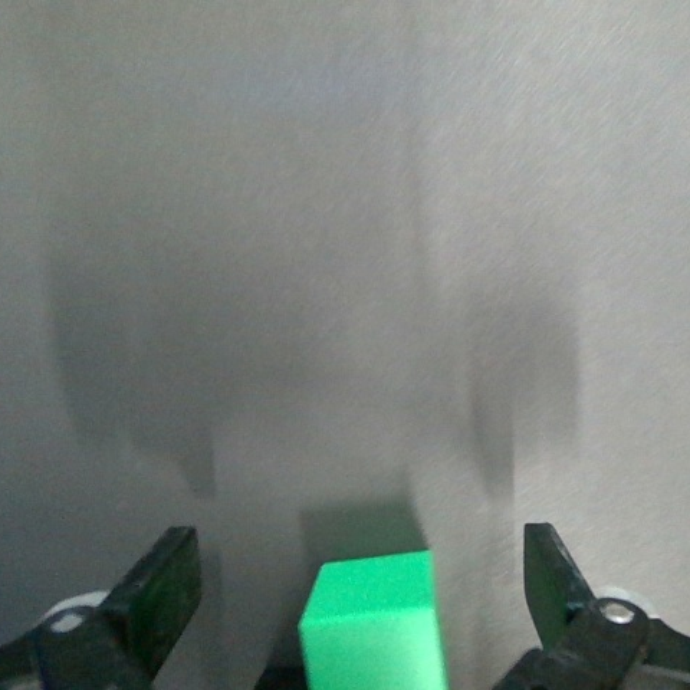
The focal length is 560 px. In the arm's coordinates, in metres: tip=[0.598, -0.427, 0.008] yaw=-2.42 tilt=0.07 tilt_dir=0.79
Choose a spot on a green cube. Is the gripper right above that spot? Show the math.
Green cube: at (373, 621)
Where the gripper would land: (363, 561)
Error right in the image ≈ 0.006 m
Error up in the image ≈ -0.004 m
Image right, in the arm's axes = (cos(yaw), sin(yaw)) = (cos(-2.42), sin(-2.42)) = (-0.751, -0.661)
Image up, in the arm's axes = (-sin(yaw), cos(yaw)) = (0.661, -0.751)
Move = error right * image right + error up * image up = 0.006 * (-0.751, -0.661) + (-0.004) * (0.661, -0.751) = (-0.007, -0.001) m
Target = tip + move = (0.598, -0.427) + (-0.007, -0.001) = (0.591, -0.428) m
Distance to move = sqrt((-0.007)^2 + (-0.001)^2) = 0.007 m
Lined up (within 0.02 m)? 0.007 < 0.02, so yes
